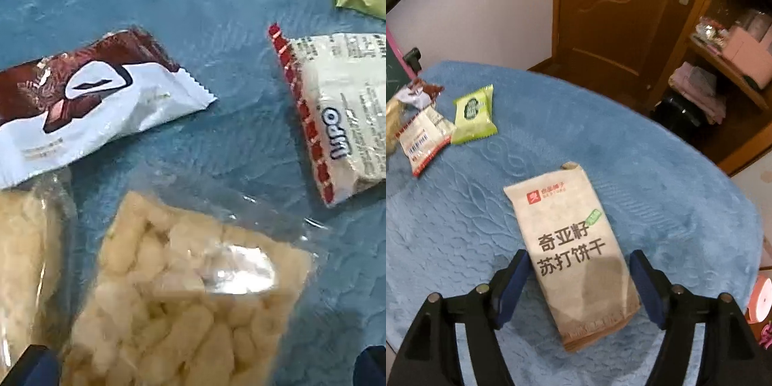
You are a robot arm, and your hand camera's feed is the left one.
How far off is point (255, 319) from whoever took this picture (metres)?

0.111

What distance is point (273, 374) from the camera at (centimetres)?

13.0

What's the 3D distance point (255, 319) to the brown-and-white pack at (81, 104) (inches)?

3.5

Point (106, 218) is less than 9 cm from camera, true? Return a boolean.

false

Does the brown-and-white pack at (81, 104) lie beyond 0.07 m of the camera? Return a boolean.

true

